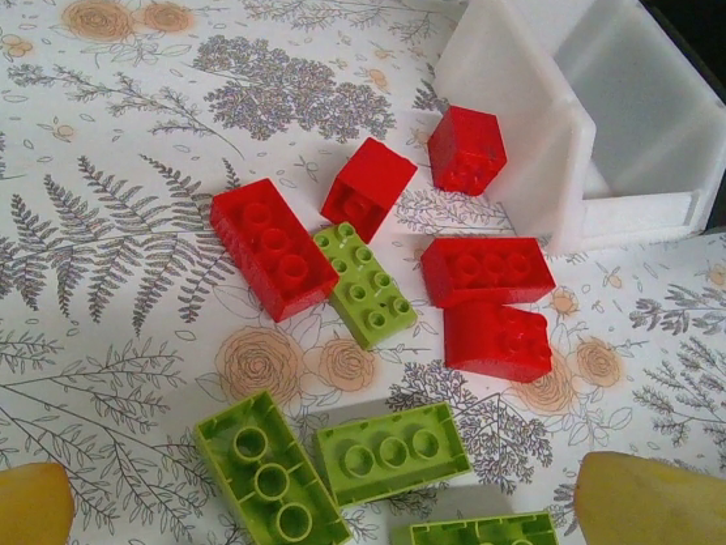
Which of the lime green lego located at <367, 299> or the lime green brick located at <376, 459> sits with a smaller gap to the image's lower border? The lime green brick
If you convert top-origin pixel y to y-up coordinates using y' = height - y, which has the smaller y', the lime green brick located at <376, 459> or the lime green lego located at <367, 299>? The lime green brick
